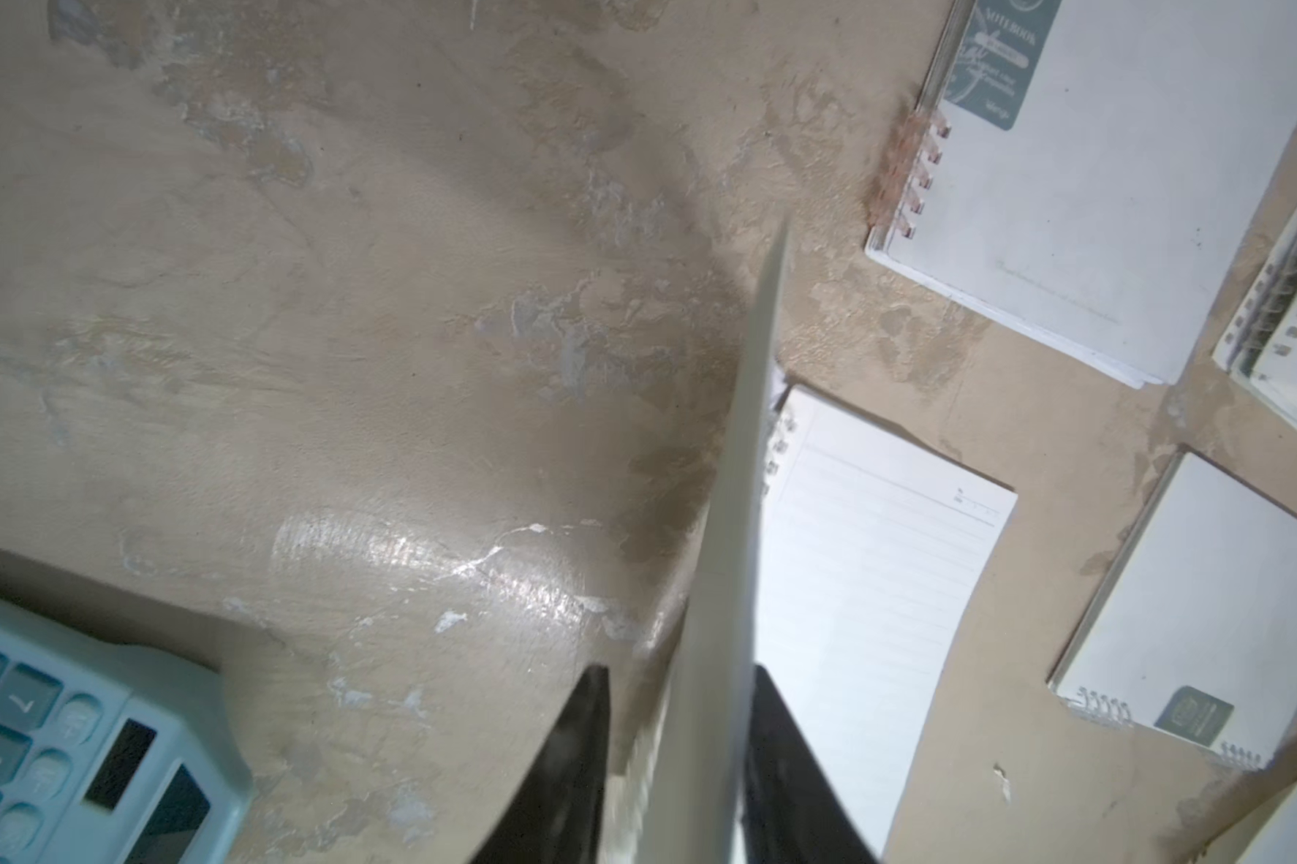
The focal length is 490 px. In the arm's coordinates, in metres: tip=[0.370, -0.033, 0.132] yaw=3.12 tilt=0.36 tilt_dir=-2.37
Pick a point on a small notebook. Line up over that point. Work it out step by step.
Small notebook: pixel (1216, 612)
Going straight down, the gripper lands at: (679, 685)
Offset right in the image ~ 0.383 m
Offset up in the image ~ -0.118 m (measured in the arm's xy plane; from this camera angle, the point appears above the landing spot)
Image right, in the arm's axes = (cos(yaw), sin(yaw)) = (cos(3.12), sin(3.12)) = (-1.000, 0.022)
Image up, in the arm's axes = (-sin(yaw), cos(yaw)) = (-0.022, -1.000)
Move = offset right * image right + offset up * image up = 0.383 * (-1.000, 0.022) + (-0.118) * (-0.022, -1.000) = (-0.380, 0.126) m
Target = tip + move = (0.370, -0.033) + (-0.380, 0.126) = (-0.010, 0.093) m
Length of the move = sqrt((-0.380)**2 + 0.126**2) = 0.400 m
Lined up to begin with (within 0.02 m)? 0.400 >= 0.02, so no
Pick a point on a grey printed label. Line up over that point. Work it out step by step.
Grey printed label: pixel (1011, 21)
Going straight down, the gripper lands at: (679, 685)
Offset right in the image ~ 0.159 m
Offset up in the image ~ 0.167 m
Image right, in the arm's axes = (cos(yaw), sin(yaw)) = (cos(3.12), sin(3.12)) = (-1.000, 0.022)
Image up, in the arm's axes = (-sin(yaw), cos(yaw)) = (-0.022, -1.000)
Move = offset right * image right + offset up * image up = 0.159 * (-1.000, 0.022) + 0.167 * (-0.022, -1.000) = (-0.163, -0.164) m
Target = tip + move = (0.370, -0.033) + (-0.163, -0.164) = (0.207, -0.197) m
Length of the move = sqrt((-0.163)**2 + (-0.164)**2) = 0.231 m
Lined up to begin with (within 0.02 m)? 0.231 >= 0.02, so no
